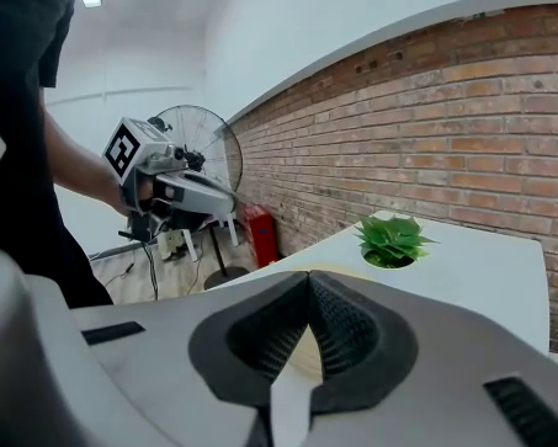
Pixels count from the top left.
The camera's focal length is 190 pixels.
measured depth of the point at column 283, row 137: 1.24 metres
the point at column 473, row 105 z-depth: 0.30 metres
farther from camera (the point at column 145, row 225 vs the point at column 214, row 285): The point at column 214, row 285
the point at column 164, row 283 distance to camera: 1.83 metres
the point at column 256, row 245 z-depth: 1.77 metres
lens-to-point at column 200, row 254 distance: 2.35 metres
